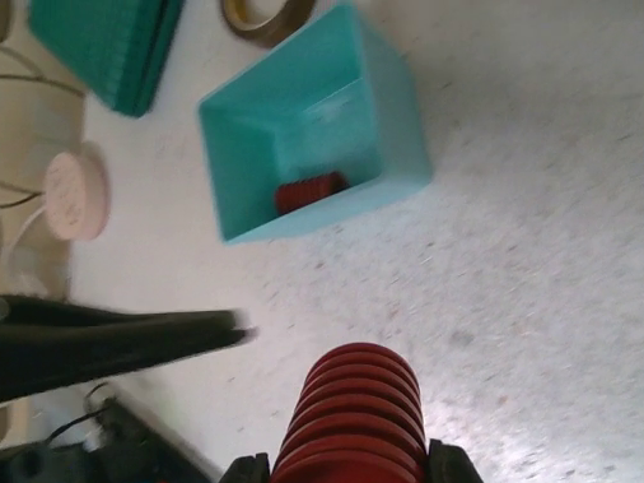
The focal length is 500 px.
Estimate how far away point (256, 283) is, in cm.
43.2
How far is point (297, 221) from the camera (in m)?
0.328
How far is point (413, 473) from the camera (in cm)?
8.5
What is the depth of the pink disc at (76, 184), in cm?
56.3
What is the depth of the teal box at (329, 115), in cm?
34.7
